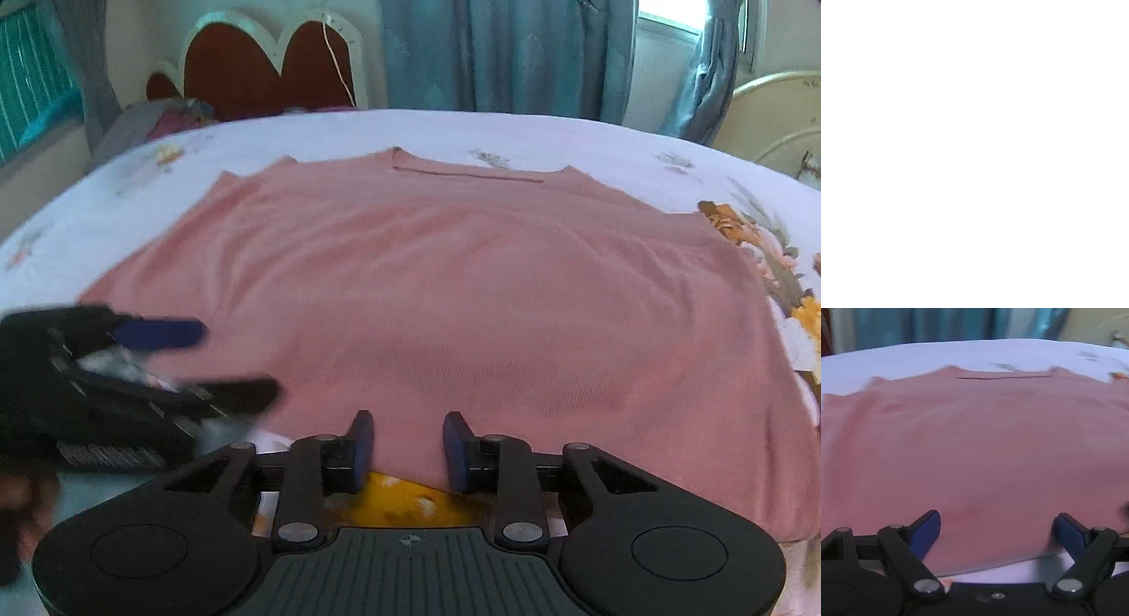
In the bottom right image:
Straight-line distance, the pink T-shirt located at [992, 447] to the pale lilac sheet located at [939, 359]: 26cm.
Between the pale lilac sheet located at [939, 359] and pixel [949, 552], the one closer to the camera is pixel [949, 552].
The image puts the pink T-shirt located at [992, 447] at a depth of 20cm.
The distance between the lens and pixel [880, 357] is 40cm.
Measured point to point, the cream footboard located at [1128, 320] and pixel [1049, 336] are 67cm apart.
Comparing how far the cream footboard located at [1128, 320] and pixel [933, 479] are from the camera, the farther is the cream footboard located at [1128, 320].
Of pixel [821, 354] and pixel [1051, 526], the lower depth value goes to pixel [1051, 526].
